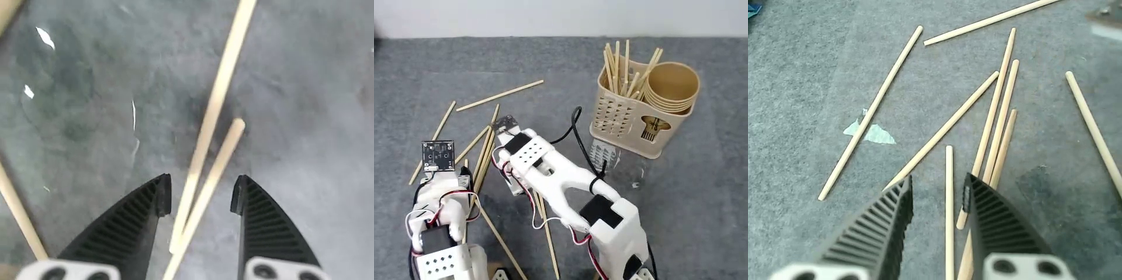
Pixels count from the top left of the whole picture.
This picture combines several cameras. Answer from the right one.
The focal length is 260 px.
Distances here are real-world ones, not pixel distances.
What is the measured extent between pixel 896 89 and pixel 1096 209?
0.19 metres

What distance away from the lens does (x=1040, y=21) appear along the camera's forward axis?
25.6 cm

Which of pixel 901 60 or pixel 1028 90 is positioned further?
pixel 901 60

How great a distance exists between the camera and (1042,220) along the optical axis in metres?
0.18

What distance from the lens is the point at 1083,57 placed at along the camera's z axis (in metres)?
0.23

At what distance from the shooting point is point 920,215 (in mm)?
199

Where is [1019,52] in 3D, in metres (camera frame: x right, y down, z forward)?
(0.079, -0.081, 0.246)

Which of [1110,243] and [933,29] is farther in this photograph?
[933,29]

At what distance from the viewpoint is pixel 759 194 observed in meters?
0.23

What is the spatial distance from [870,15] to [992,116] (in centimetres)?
18.7

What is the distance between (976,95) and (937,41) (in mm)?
76

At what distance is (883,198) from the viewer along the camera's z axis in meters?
0.11

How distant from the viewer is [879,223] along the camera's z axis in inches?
3.74

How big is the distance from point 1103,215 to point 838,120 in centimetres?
22.6

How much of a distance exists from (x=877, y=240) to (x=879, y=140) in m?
0.15

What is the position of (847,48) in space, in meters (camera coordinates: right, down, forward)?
(-0.093, -0.098, 0.283)

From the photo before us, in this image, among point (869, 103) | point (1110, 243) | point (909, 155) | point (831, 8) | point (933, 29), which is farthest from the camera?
point (831, 8)

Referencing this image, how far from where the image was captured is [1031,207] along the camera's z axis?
0.621 feet

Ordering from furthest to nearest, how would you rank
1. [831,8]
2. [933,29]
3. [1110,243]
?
1. [831,8]
2. [933,29]
3. [1110,243]

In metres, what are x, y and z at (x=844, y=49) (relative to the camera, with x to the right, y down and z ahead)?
(-0.096, -0.096, 0.283)

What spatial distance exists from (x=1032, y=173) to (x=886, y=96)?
14.5 cm

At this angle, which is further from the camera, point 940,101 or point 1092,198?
point 940,101

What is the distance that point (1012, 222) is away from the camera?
0.10 m
